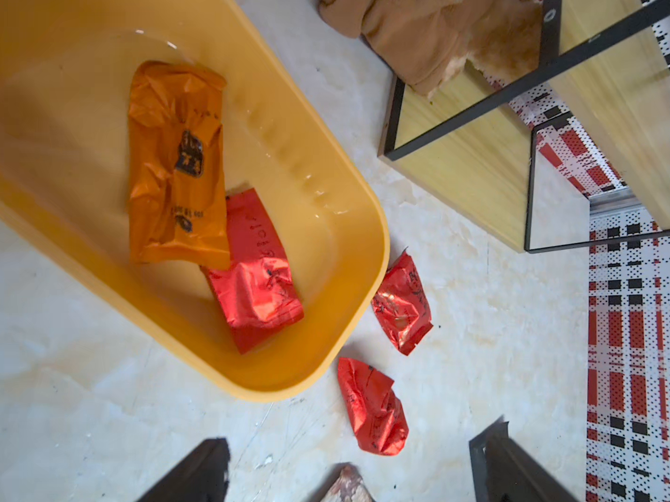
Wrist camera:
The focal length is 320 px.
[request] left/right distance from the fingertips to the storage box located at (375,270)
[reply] Right 17 millimetres
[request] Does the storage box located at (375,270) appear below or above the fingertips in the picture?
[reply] Above
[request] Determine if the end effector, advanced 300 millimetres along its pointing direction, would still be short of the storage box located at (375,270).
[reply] Nope
